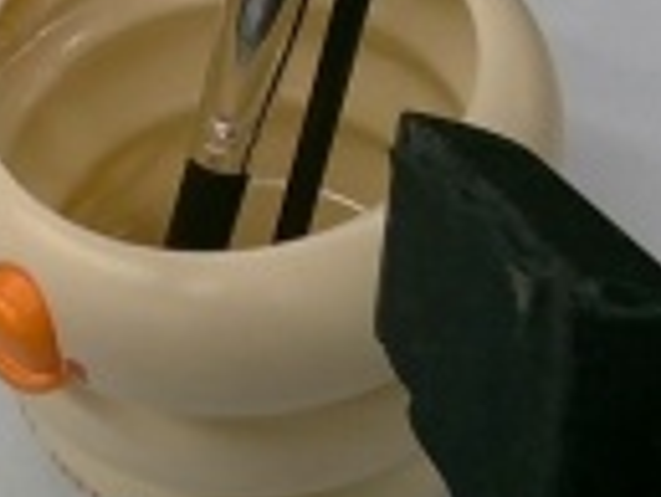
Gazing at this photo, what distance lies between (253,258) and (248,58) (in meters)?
0.05

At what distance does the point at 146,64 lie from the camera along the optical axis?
22.1 centimetres

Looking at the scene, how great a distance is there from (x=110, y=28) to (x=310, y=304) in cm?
8.4

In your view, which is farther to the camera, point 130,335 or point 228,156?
point 228,156

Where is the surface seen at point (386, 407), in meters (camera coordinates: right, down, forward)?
(0.007, 0.024, 0.183)

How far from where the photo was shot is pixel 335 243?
156 millimetres

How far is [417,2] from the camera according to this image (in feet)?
0.66

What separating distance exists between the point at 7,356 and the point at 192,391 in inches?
1.11

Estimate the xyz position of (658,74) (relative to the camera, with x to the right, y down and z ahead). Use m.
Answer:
(0.077, -0.043, 0.294)

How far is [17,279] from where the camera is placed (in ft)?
0.51

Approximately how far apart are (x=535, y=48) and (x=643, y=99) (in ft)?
0.39

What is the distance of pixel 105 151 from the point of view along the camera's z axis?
0.731ft

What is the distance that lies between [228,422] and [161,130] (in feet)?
0.26

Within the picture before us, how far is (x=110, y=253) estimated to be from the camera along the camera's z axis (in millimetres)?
153

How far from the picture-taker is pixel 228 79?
0.19 metres

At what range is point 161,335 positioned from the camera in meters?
0.15

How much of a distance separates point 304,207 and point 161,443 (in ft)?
0.16

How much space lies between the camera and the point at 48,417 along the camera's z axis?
0.640 feet

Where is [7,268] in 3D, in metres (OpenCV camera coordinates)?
(-0.046, 0.003, 0.156)
